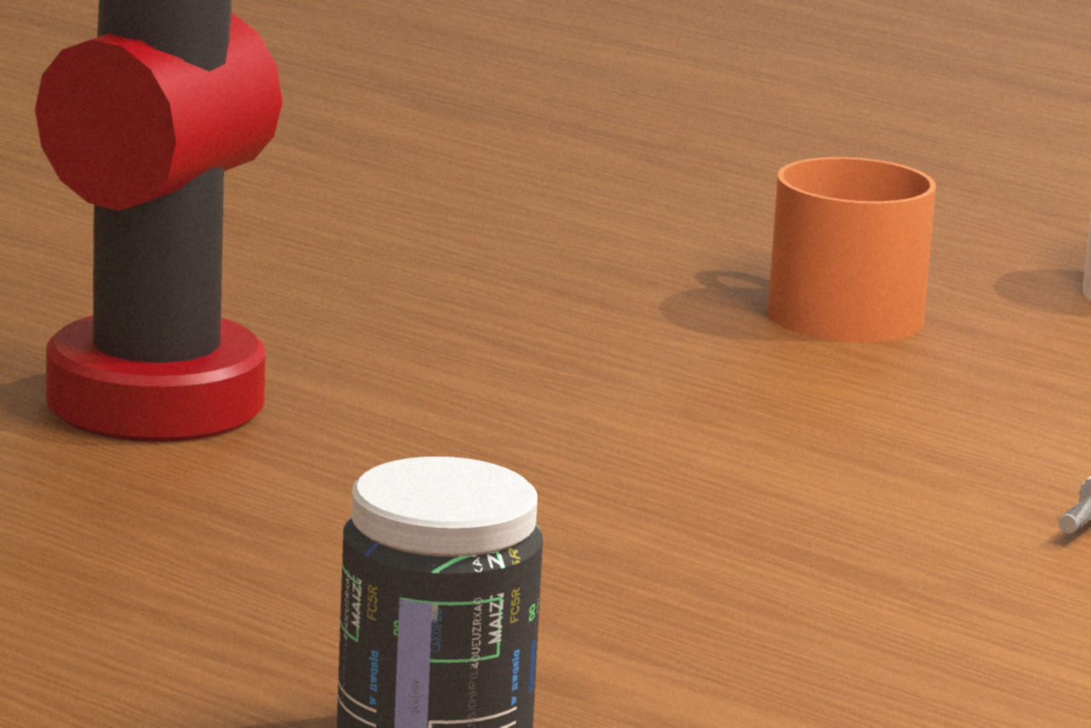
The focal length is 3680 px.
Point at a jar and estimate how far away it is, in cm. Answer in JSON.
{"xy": [440, 598], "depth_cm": 145.3}
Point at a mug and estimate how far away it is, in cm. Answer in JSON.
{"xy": [851, 249], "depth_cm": 201.4}
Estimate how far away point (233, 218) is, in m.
2.190
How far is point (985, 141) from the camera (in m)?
2.430
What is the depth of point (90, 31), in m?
2.583
